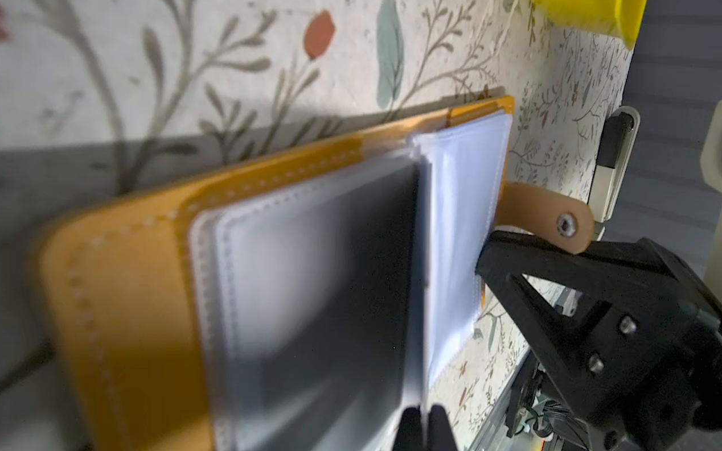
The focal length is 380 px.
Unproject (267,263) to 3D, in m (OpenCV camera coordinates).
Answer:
(-0.016, 0.006, 0.073)

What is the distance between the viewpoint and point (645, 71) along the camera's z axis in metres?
0.549

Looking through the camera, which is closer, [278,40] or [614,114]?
[278,40]

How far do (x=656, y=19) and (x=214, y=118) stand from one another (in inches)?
28.79

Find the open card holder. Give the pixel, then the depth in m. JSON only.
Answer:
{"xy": [123, 318], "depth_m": 0.058}

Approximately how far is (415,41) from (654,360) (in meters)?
0.142

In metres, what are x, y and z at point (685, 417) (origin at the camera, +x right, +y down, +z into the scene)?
(0.114, 0.063, 0.120)

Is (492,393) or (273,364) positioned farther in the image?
(492,393)

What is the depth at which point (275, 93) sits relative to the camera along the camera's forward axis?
73 mm

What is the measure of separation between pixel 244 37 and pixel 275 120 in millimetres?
14

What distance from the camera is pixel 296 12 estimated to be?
0.072 m

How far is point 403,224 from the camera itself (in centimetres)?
10.8

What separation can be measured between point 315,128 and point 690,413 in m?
0.151

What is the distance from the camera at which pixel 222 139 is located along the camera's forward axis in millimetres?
69

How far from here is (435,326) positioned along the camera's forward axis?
5.49 inches

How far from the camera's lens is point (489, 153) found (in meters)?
0.142

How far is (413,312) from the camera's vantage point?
0.405 ft

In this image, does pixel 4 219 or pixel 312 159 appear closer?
pixel 4 219
